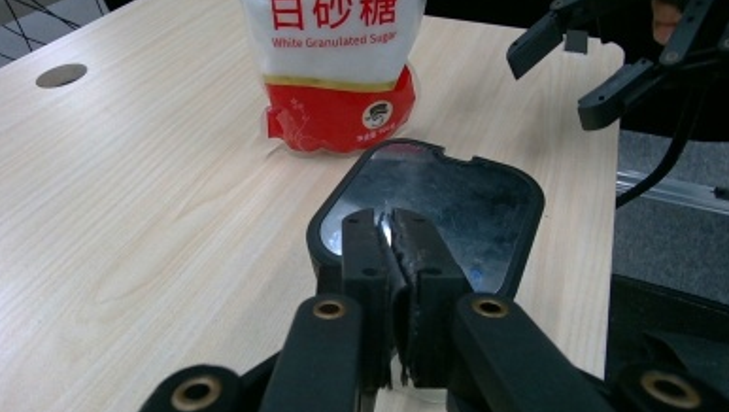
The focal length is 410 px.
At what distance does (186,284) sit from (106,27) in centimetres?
41.2

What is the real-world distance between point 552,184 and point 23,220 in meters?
0.363

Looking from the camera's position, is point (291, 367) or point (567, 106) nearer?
point (291, 367)

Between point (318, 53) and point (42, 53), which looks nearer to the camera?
point (318, 53)

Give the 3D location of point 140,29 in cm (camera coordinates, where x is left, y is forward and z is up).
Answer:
(26.4, 47.5, 20.8)

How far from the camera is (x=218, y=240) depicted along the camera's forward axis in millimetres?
256

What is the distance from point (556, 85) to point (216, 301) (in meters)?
0.333

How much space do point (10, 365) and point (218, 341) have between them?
0.349ft

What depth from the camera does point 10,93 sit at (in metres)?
0.384

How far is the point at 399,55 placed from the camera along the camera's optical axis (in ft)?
0.846

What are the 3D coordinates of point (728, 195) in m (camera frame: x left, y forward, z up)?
(-0.969, 1.118, 0.027)

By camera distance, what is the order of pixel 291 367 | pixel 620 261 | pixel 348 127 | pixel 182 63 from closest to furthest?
pixel 291 367 → pixel 348 127 → pixel 182 63 → pixel 620 261

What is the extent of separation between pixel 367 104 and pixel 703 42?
187 millimetres

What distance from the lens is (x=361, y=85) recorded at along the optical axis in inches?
10.26

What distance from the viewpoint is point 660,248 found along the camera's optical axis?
1.027 m

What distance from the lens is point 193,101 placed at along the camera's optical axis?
36.7 centimetres

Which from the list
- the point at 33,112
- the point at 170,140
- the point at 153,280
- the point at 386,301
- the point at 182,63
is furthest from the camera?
the point at 182,63

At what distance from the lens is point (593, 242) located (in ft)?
0.824

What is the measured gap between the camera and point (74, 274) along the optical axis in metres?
0.240

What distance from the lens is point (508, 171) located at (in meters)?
0.160

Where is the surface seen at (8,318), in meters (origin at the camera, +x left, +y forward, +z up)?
(0.199, 0.220, -0.063)

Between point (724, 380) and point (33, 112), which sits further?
point (33, 112)

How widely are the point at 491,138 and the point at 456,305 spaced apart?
0.271 m
